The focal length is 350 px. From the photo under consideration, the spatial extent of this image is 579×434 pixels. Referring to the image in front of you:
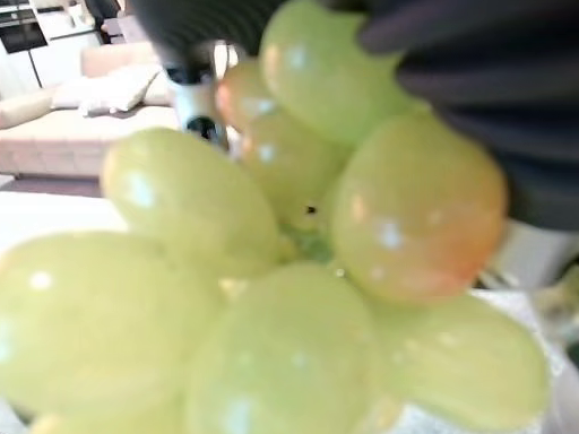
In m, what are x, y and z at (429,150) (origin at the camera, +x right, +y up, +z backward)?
(0.025, 0.012, -0.062)

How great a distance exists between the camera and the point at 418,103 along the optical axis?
0.223 ft

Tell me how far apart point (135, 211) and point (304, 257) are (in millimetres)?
41

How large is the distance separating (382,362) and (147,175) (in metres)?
0.062

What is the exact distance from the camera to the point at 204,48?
7.3 centimetres

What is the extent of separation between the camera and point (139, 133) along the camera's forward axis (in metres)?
0.072

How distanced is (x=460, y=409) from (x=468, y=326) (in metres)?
0.019

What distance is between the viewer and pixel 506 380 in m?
0.070

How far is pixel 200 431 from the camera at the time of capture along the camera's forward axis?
6.6cm

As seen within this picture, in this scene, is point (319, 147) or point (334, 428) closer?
point (334, 428)

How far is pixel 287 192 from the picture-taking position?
89 mm

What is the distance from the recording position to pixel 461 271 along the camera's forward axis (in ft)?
0.215

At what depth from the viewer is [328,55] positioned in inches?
2.78

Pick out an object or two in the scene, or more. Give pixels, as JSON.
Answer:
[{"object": "grapes", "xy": [267, 274]}]

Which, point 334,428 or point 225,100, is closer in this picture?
point 334,428

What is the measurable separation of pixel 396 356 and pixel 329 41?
0.068 meters

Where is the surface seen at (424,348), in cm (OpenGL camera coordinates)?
(3.0, -2.9, -7.5)
